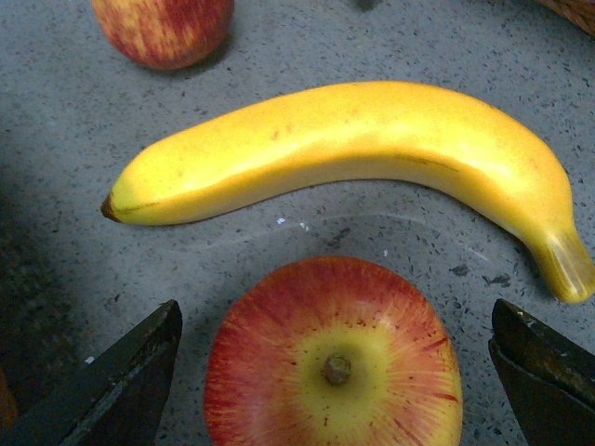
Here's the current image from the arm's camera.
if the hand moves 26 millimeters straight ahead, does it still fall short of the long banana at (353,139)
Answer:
yes
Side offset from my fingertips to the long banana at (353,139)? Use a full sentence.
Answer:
The lateral offset of the long banana at (353,139) from the gripper fingertips is 13 millimeters right.
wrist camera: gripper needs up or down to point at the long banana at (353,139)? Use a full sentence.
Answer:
To point right at the long banana at (353,139), the image-frame shift for the gripper is up.
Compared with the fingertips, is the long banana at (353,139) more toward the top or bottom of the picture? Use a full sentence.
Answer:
The long banana at (353,139) is closer to the top edge than the fingertips.
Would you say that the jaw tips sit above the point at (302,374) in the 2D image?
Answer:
Yes.
